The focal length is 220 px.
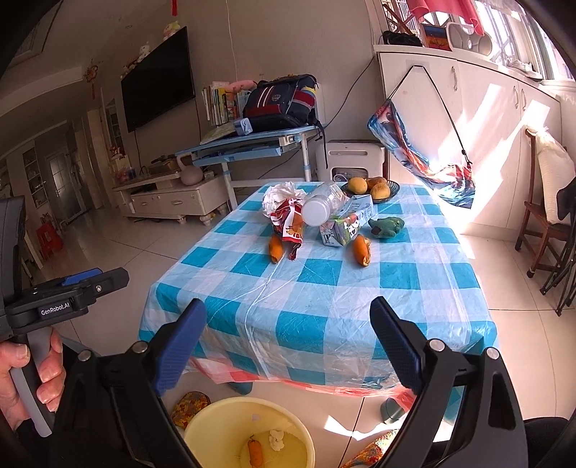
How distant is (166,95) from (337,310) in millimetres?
2115

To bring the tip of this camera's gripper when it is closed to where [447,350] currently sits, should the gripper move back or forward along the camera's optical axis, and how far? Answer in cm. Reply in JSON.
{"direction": "back", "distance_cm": 7.0}

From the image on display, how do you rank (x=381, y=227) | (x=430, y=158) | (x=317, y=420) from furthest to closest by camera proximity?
(x=430, y=158) > (x=317, y=420) > (x=381, y=227)

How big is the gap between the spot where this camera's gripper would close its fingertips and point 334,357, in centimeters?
14.3

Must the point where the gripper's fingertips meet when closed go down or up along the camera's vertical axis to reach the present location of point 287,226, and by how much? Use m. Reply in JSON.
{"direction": "up", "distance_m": 0.059}

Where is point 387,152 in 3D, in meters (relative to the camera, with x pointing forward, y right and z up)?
(0.968, 0.499, 0.449)

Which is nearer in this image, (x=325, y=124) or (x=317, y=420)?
(x=317, y=420)

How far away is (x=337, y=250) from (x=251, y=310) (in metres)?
0.166

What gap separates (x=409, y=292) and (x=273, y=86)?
103.9cm

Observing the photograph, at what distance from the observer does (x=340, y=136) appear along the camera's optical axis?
1.214m

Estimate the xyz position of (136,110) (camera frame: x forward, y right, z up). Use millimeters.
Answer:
(1616, -1593, 1381)

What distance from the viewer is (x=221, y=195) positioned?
5.126 feet

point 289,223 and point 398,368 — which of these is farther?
point 289,223

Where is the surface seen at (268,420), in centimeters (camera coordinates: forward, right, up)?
(33.4, -3.8, -35.6)

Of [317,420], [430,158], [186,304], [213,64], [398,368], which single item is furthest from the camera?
[213,64]

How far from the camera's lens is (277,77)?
113.2cm

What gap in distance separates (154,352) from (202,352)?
348mm

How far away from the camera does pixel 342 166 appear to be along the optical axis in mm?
1073

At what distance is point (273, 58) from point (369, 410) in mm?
1760

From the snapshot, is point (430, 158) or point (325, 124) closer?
point (430, 158)

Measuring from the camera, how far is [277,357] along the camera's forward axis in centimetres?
26.3

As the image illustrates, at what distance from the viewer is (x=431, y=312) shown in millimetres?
201

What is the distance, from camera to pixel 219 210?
5.356ft

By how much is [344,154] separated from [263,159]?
2.148 feet

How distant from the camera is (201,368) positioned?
1.278 ft

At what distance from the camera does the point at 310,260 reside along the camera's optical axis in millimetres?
331

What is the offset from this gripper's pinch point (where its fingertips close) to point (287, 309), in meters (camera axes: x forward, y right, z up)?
(0.120, -0.001, -0.042)
